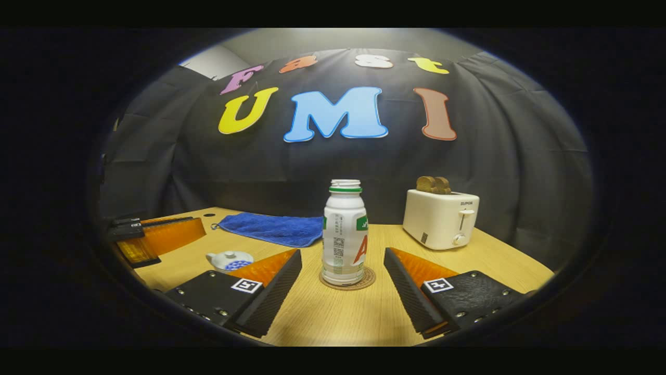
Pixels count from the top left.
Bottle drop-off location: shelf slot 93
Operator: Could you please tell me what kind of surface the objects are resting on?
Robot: They are resting on a light wood-coloured table.
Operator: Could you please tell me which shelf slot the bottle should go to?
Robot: The bottle should go to shelf slot 93.
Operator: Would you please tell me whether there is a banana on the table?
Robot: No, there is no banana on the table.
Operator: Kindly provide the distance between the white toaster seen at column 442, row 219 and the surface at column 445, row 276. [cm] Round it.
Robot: 27
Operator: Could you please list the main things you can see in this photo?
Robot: I can see a white bottle on a round coaster, a toaster with bread in it, a blue cloth, colourful letters on a dark backdrop, and gripper jaws.
